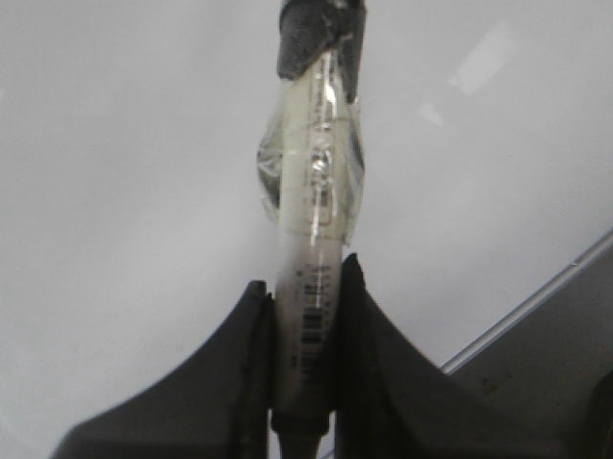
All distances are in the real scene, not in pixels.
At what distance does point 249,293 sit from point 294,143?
1.48 inches

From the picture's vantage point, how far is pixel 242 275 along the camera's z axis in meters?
0.30

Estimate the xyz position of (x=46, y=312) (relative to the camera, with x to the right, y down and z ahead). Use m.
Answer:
(-0.149, 0.047, 0.276)

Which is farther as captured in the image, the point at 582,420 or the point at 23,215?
the point at 582,420

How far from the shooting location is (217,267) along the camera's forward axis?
293 mm

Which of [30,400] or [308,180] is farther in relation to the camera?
[30,400]

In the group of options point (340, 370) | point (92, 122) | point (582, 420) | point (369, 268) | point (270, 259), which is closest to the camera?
point (340, 370)

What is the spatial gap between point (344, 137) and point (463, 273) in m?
0.28

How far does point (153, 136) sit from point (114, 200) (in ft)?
0.14

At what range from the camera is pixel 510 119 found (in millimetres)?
289

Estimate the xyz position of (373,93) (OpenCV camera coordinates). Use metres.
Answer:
(0.036, -0.073, 0.252)

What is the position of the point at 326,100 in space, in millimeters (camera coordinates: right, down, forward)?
(5, -30, 107)

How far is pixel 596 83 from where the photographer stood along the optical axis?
0.29m

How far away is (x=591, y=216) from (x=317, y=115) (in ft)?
1.11

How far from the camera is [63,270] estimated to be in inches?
10.32

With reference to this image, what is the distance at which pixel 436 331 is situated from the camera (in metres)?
0.40

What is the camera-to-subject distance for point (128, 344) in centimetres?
31.0

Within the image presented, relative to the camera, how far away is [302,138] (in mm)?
106

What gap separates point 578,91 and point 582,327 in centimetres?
85.0

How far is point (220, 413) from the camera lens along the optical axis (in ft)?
0.21

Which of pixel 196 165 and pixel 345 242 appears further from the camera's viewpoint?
pixel 196 165

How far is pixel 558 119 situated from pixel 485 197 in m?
0.07

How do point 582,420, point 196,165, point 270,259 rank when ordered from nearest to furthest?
point 196,165, point 270,259, point 582,420
